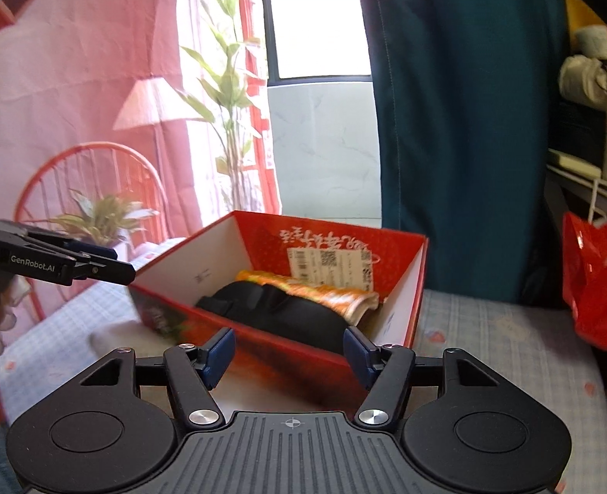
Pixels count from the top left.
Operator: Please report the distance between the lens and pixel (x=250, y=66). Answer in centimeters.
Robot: 85.4
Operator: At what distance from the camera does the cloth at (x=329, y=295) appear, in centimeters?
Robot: 33.7
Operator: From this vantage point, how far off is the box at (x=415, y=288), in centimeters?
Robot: 26.3
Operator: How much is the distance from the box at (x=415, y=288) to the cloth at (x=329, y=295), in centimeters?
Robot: 10.9
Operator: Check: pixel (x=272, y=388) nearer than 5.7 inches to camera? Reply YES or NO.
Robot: NO
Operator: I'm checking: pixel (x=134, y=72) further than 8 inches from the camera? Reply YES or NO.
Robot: YES
